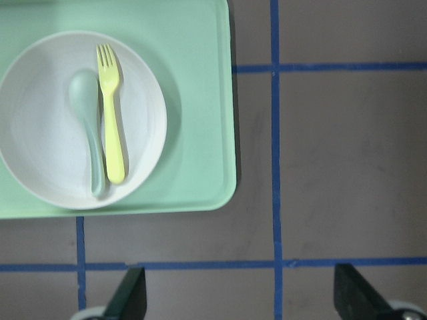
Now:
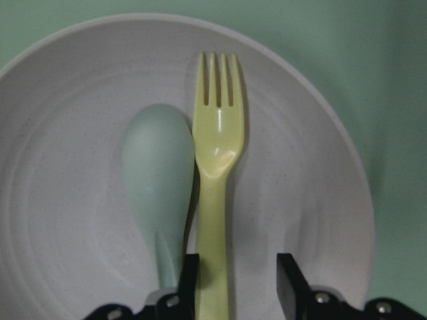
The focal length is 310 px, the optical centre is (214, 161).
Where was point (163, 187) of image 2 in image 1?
[85, 99]
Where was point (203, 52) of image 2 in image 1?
[97, 44]
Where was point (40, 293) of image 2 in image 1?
[35, 158]
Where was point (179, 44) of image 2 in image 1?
[87, 42]
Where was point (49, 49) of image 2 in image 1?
[35, 47]
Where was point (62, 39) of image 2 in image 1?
[40, 43]
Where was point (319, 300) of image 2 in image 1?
on the gripper
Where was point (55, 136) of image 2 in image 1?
[39, 86]
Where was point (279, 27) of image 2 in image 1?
[131, 34]
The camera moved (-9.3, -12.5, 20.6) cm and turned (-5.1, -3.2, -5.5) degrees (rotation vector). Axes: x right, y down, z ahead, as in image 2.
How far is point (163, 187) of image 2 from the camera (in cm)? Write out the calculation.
Match in image 1: (85, 99)
Lens distortion: small
Without the rotation = (85, 99) rotated by (5.1, 3.2, 5.5) degrees = (110, 60)
Disparity in y = 60 - 187 = -127 px
Pixels from centre = 60 - 161 = -101 px
Depth = (focal length × move down - pixels from centre × move ahead) / disparity = (310 × (-12.5) - (-101) × 20.6) / (-127) = (-3875 - (-2080.6)) / (-127) = -1794.4 / (-127) = 14.1 cm
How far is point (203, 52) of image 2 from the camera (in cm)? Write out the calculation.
Match in image 1: (97, 44)
Lens distortion: small
Without the rotation = (97, 44) rotated by (5.1, 3.2, 5.5) degrees = (125, 4)
Disparity in x = 125 - 203 = -78 px
Pixels from centre = 125 - 214 = -89 px
Depth = (focal length × move right - pixels from centre × move ahead) / disparity = (310 × (-9.3) - (-89) × 20.6) / (-78) = (-2883 - (-1833.4)) / (-78) = -1049.6 / (-78) = 13.5 cm
